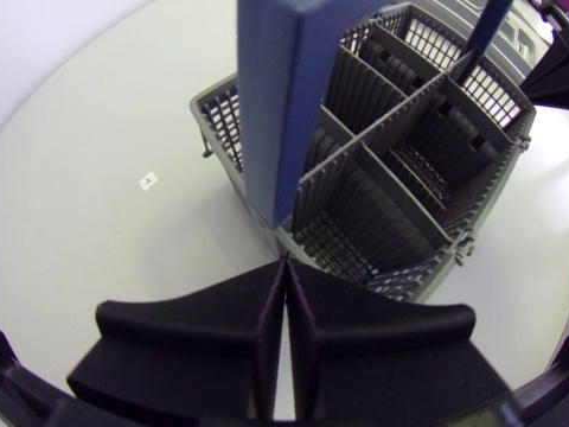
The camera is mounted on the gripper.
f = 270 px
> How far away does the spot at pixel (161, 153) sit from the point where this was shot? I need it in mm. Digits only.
253
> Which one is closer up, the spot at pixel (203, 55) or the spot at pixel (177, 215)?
spot at pixel (177, 215)
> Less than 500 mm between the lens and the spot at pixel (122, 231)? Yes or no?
yes
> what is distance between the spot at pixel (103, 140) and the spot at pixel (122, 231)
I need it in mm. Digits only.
123
